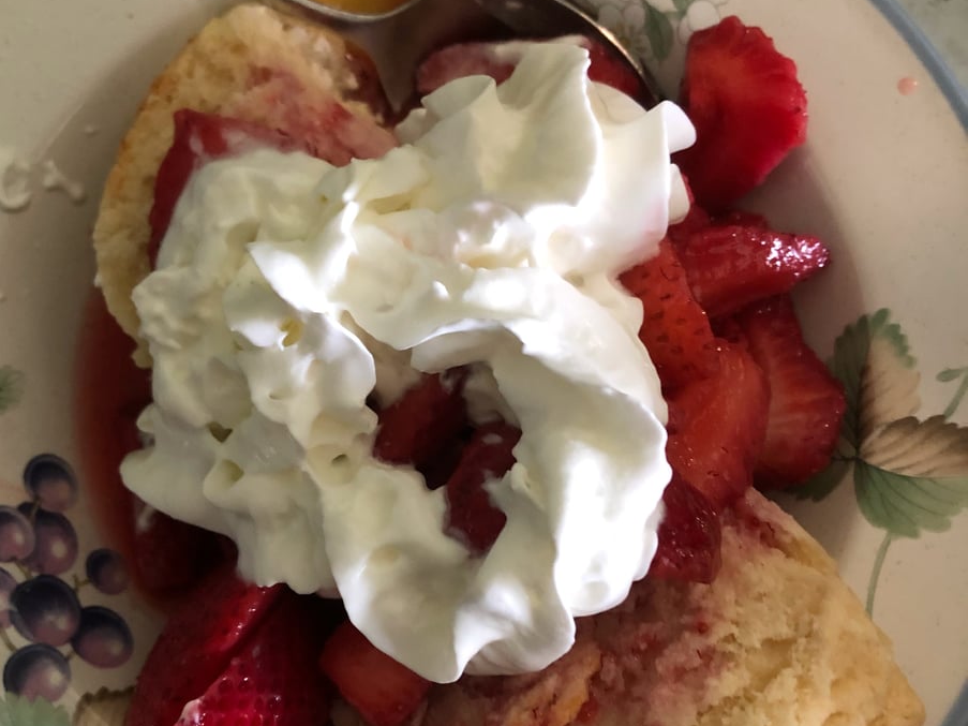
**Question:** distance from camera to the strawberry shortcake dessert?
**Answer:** 28.5 cm

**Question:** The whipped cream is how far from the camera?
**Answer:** 27.3 cm

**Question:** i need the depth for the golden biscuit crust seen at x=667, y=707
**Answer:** 28.9 cm

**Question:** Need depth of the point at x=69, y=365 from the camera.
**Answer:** 33.9 cm

